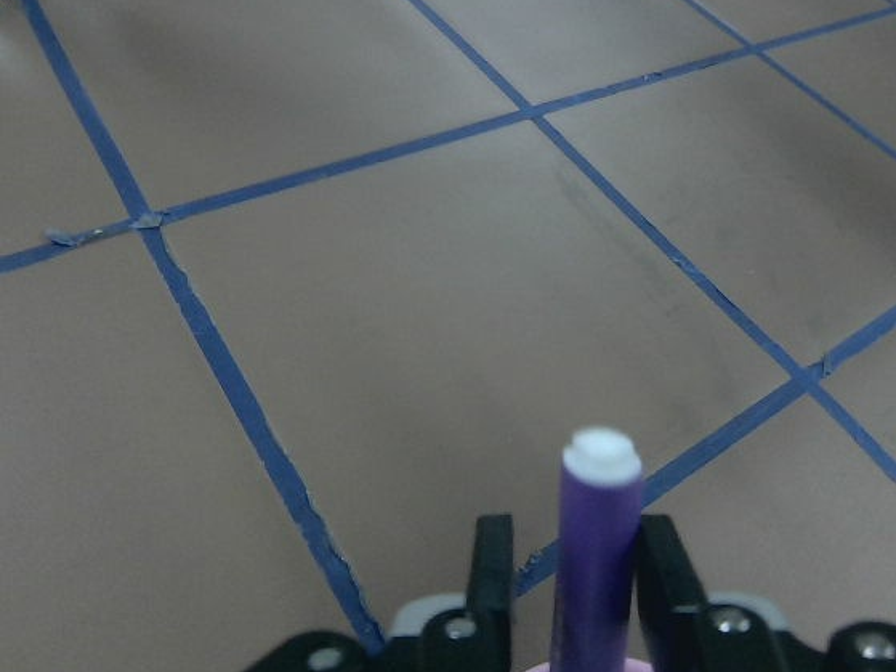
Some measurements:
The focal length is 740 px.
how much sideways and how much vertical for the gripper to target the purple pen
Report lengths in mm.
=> Right 3mm, up 22mm.
